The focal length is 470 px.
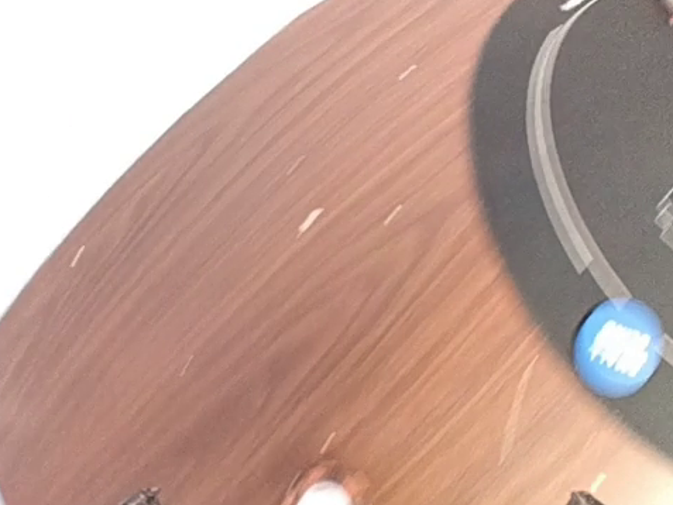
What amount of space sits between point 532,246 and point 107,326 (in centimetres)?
30.5

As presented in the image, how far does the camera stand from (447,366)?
9.99 inches

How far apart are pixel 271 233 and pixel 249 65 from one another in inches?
6.92

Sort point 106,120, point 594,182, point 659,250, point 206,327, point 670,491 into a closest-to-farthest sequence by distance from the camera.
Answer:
point 670,491 < point 659,250 < point 594,182 < point 206,327 < point 106,120

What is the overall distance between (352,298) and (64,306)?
251 mm

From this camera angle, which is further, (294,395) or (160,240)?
(160,240)

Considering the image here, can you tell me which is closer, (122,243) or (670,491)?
(670,491)

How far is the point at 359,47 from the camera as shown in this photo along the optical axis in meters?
0.368

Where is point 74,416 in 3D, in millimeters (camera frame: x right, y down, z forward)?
(-203, 123, 313)

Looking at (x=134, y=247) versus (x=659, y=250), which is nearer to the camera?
(x=659, y=250)

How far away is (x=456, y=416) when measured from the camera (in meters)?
0.242

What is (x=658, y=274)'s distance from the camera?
9.20 inches

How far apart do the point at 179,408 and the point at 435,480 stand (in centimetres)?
16.9

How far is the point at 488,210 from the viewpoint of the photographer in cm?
28.0

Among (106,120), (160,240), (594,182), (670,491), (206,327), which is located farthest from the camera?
(106,120)

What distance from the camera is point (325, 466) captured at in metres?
0.251

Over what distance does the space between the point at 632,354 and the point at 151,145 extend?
1.310ft

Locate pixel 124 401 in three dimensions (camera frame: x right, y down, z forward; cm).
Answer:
(-15.2, 10.4, 30.4)

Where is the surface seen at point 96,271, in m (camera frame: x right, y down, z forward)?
(-0.198, 0.014, 0.358)

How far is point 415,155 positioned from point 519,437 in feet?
0.622

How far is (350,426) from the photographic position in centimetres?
25.6

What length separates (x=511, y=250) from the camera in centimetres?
26.6

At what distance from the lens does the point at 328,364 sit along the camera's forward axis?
0.899 feet
